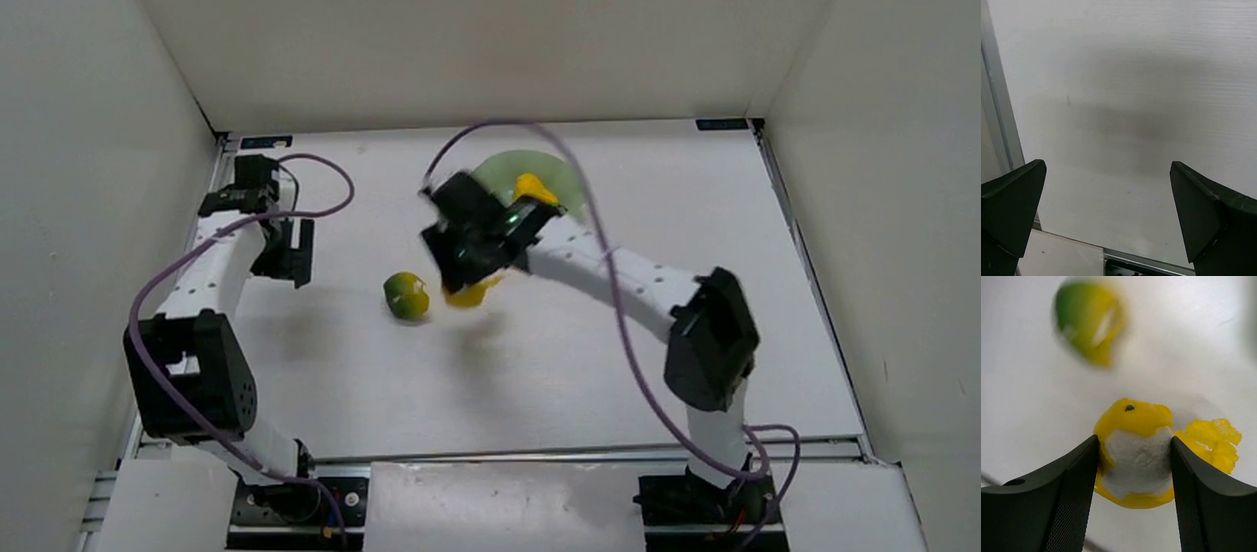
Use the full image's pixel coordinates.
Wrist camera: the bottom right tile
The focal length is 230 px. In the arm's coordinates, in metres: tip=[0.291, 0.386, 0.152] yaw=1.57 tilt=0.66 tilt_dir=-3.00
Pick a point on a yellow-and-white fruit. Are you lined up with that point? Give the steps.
Yellow-and-white fruit: pixel (1133, 420)
Going straight down, the gripper lands at: (1135, 440)
Offset right in the image ≈ 0.001 m
Offset up in the image ≈ 0.018 m
Image right, in the arm's axes = (cos(yaw), sin(yaw)) = (cos(1.57), sin(1.57)) = (0.001, 1.000)
Image up, in the arm's axes = (-sin(yaw), cos(yaw)) = (-1.000, 0.001)
Move = offset right · image right + offset up · image up = 0.001 · (0.001, 1.000) + 0.018 · (-1.000, 0.001) = (-0.018, 0.001) m
Target = tip + move = (0.291, 0.386) + (-0.018, 0.001) = (0.273, 0.387) m
Length of the move = √((-0.018)² + 0.001²) = 0.018 m
Lined up (within 0.02 m)? 0.018 < 0.02, so yes
